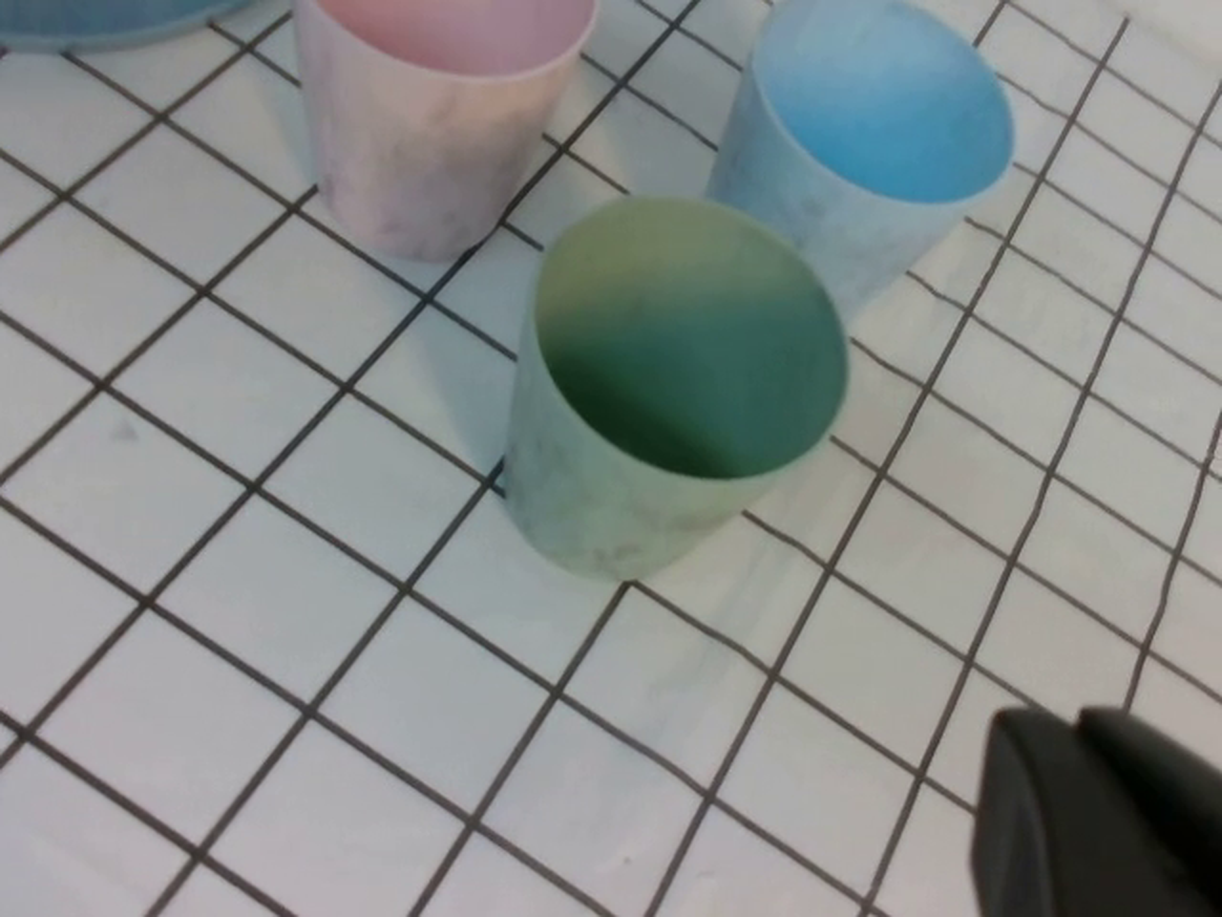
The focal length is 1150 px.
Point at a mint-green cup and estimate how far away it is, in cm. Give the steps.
Position in the image: (684, 348)
Edge pixels: (658, 569), (703, 201)
Apparent span = √((703 - 658)² + (569 - 201)²) = 371 px
Real span ≈ 9.8 cm
Distance = focal length × real span / apparent span = 1150 × 9.8 / 371 = 30.4 cm
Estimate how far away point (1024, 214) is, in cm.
44.2
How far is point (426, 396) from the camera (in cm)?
33.9
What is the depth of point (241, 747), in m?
0.28
